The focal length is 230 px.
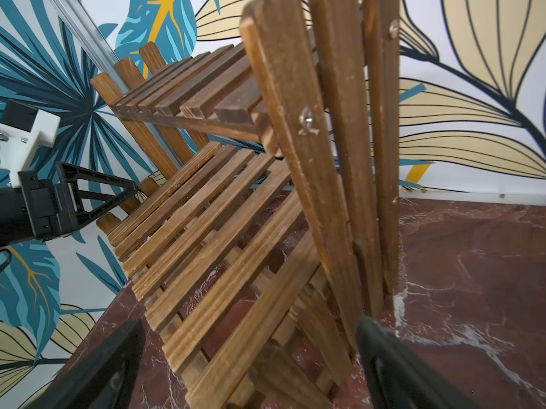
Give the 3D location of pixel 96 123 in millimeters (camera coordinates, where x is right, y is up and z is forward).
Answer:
(-364, 156, 434)

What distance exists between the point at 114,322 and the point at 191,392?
1.159 ft

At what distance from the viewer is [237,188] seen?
26.4cm

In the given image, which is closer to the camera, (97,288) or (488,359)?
(488,359)

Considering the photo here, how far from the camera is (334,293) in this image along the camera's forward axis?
17.2 centimetres

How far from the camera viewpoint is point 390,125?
6.08 inches

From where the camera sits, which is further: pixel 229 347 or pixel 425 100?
pixel 425 100

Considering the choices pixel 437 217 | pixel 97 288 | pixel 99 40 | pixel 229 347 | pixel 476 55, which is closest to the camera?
pixel 229 347

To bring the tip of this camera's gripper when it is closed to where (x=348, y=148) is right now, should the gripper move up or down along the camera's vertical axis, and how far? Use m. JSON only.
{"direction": "up", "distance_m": 0.077}

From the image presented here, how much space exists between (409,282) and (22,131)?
471mm

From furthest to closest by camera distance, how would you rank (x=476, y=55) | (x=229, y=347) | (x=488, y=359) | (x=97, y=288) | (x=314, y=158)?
1. (x=97, y=288)
2. (x=476, y=55)
3. (x=488, y=359)
4. (x=229, y=347)
5. (x=314, y=158)

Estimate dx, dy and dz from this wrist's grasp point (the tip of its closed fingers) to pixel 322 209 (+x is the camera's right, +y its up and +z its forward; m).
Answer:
(0.035, 0.047, 0.028)

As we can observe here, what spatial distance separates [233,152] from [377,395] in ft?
0.936

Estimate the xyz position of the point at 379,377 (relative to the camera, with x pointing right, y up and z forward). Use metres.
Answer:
(0.038, -0.059, 0.089)

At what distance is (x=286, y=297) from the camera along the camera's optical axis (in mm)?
166

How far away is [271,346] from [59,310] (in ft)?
1.633

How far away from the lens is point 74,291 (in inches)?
16.68

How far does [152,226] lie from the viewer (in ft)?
0.905

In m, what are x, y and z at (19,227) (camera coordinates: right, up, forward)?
(-0.252, -0.022, 0.203)

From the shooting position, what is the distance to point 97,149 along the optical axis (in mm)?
439

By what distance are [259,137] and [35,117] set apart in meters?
0.300

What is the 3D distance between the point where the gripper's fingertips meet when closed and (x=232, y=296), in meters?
0.090

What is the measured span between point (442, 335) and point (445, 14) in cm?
30.2

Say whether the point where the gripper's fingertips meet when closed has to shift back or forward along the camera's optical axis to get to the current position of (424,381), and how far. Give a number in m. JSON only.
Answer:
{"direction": "back", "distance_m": 0.027}

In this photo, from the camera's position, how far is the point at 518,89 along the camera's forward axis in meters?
0.269

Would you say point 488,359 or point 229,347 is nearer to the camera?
point 229,347

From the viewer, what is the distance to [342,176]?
0.465 feet
